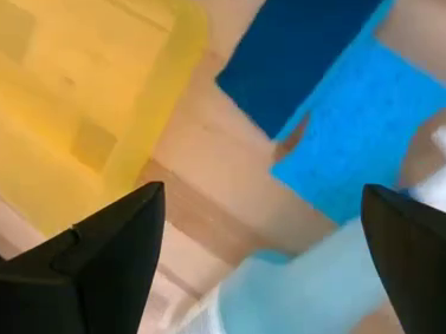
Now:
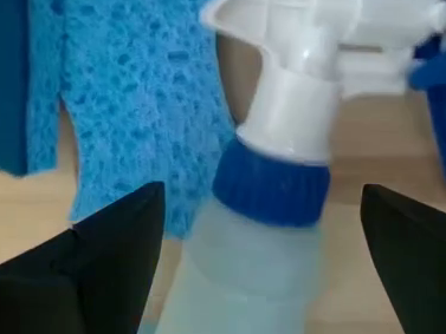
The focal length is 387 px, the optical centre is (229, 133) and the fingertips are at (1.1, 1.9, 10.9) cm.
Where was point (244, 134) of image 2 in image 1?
[420, 191]
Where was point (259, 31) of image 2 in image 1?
out of view
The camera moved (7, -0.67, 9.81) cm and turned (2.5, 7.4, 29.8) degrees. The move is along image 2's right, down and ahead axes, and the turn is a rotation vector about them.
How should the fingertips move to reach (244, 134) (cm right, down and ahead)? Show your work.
Same point in image 1: (420, 191)
Lens distortion: small
Corrected for the turn = (420, 191) rotated by (-2.5, -7.4, -29.8) degrees = (371, 119)
Parallax in x = 371 - 244 = 127 px
Pixels from centre = 371 - 229 = 142 px
Depth = (focal length * move right - pixels from centre * move ahead) / parallax = (387 * 7 - 142 * 9.81) / 127 = (2709 - 1393.02) / 127 = 1315.98 / 127 = 10.4 cm
Right of the camera = (x - centre x) * depth / focal length = (244 - 229) * 10.4 / 387 = 0.4 cm
Down from the camera = (y - centre y) * depth / focal length = (134 - 133) * 10.4 / 387 = 0.0 cm
Offset = (right, down, depth) - fingertips = (0.4, 0.0, 10.4) - (1.1, 1.9, 10.9) = (-0.7, -1.9, -0.5) cm
Would the fingertips close on that exact spot? no
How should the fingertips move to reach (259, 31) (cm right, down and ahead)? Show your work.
Same point in image 1: out of view, so can't triangulate
Estimated depth ≈ 10.9 cm
Right of the camera = (x - centre x) * depth / focal length = (259 - 229) * 10.9 / 387 = 0.8 cm
Down from the camera = (y - centre y) * depth / focal length = (31 - 133) * 10.9 / 387 = -2.9 cm
Offset = (right, down, depth) - fingertips = (0.8, -2.9, 10.9) - (1.1, 1.9, 10.9) = (-0.3, -4.8, 0.0) cm
Would the fingertips close on that exact spot? no
